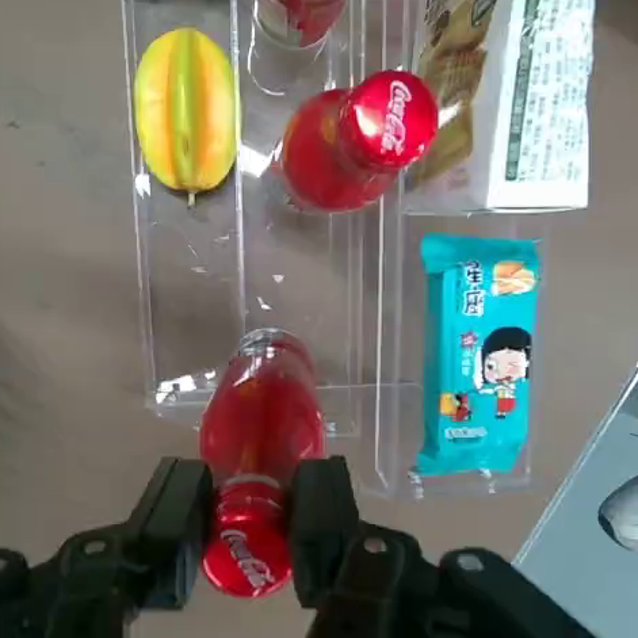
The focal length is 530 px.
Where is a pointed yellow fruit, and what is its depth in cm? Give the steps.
Location: (186, 107)
Edges: (134, 117), (235, 112)
Span in the image = sqrt((235 - 134)**2 + (117 - 112)**2) = 101 px
True span ~ 6.6 cm
Distance = focal length * true span / span in the image = 530 * 6.6 / 101 = 34.6 cm
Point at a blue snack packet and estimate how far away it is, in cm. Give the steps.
Location: (473, 352)
Edges: (473, 471), (480, 238)
Span in the image = sqrt((480 - 473)**2 + (471 - 238)**2) = 233 px
True span ~ 11.7 cm
Distance = focal length * true span / span in the image = 530 * 11.7 / 233 = 26.6 cm
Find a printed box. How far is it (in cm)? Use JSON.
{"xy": [514, 96], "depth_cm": 16.8}
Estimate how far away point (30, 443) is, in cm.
42.4
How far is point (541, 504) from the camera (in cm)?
48.2
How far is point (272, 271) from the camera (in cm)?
41.9
